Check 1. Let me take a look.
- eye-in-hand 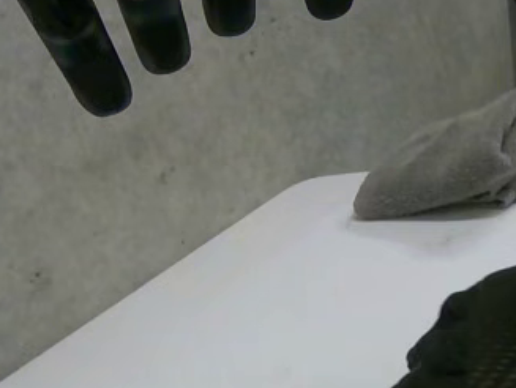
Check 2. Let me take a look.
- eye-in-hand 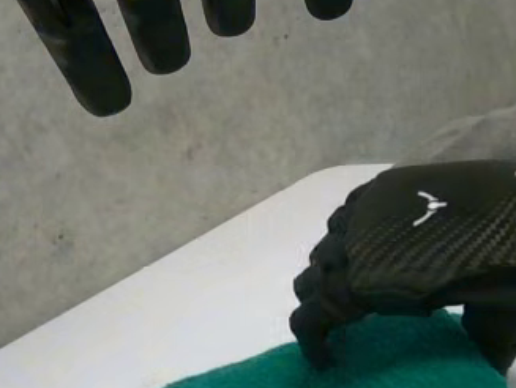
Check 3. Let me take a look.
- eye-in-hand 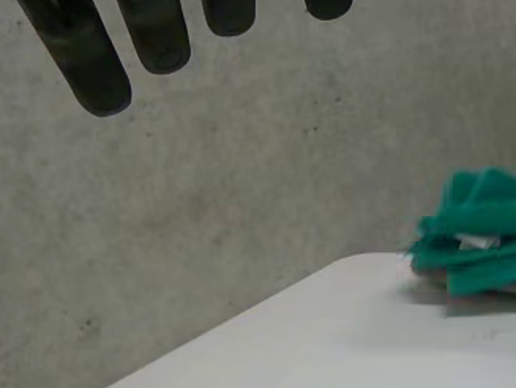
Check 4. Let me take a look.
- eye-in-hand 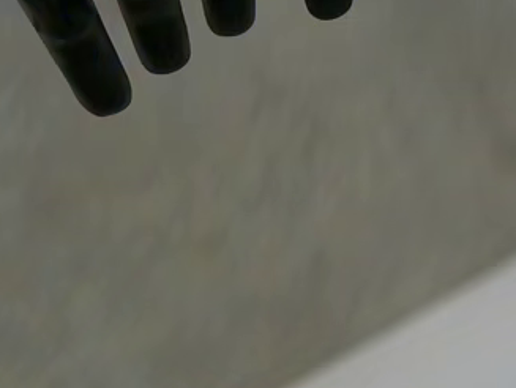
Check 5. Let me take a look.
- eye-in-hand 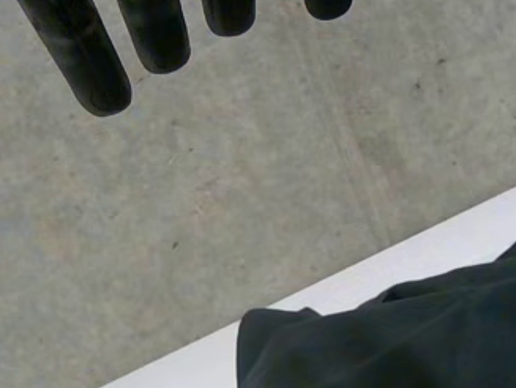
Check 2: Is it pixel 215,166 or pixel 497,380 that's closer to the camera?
Pixel 497,380.
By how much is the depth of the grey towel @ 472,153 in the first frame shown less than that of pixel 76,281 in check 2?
16.5 cm.
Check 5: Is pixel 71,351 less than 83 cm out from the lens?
Yes.
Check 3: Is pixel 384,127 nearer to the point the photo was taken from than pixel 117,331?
No.
